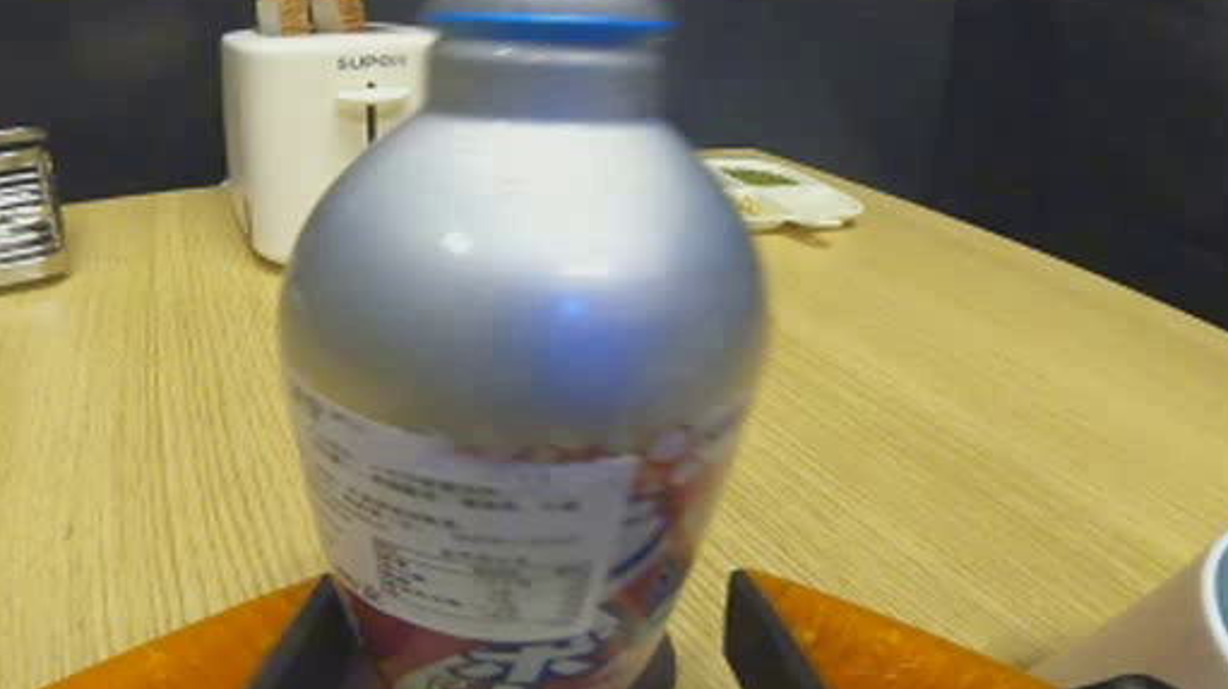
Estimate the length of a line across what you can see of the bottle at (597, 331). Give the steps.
Physical span ≈ 6.2 cm
Endpoints: (286, 374), (767, 308)
Span in pixels = sqrt((767 - 286)^2 + (374 - 308)^2) = 486 px
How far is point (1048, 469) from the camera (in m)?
0.248
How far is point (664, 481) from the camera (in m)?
0.097
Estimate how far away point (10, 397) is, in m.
0.279
